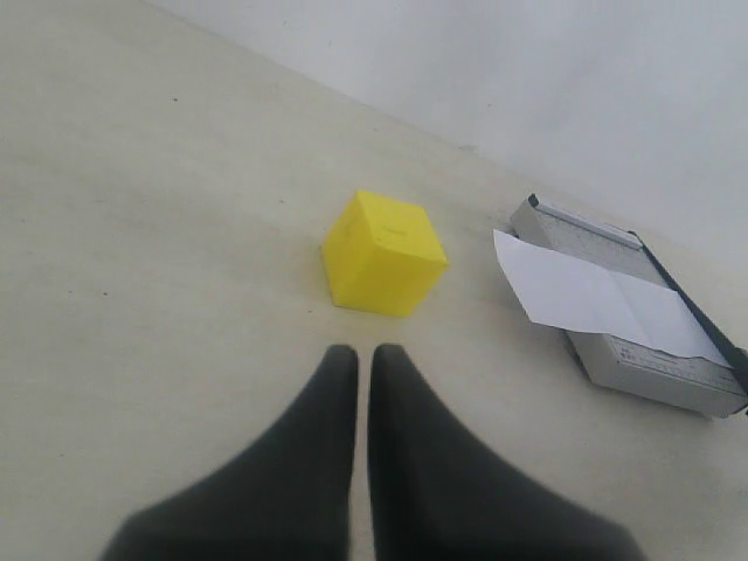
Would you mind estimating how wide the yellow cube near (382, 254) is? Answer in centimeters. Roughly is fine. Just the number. 9
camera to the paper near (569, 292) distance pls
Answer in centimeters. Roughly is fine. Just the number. 51
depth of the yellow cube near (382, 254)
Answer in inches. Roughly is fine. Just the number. 14
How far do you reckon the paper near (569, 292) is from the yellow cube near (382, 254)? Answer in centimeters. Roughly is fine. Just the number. 22
